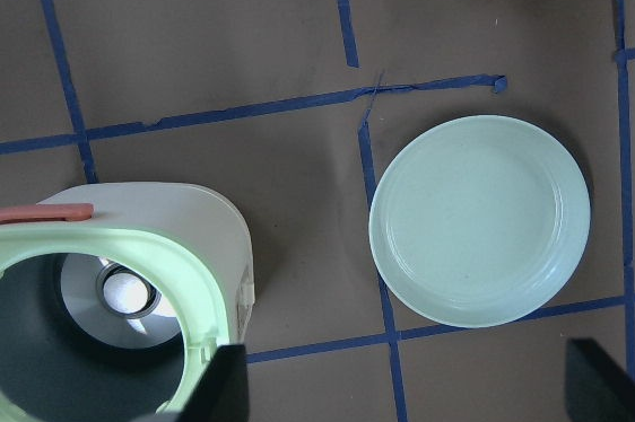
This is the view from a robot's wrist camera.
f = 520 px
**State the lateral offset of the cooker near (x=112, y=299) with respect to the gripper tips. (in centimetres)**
21.6 centimetres left, approximately.

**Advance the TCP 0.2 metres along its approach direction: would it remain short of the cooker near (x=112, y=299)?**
yep

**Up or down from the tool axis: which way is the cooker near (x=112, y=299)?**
You'd move down.

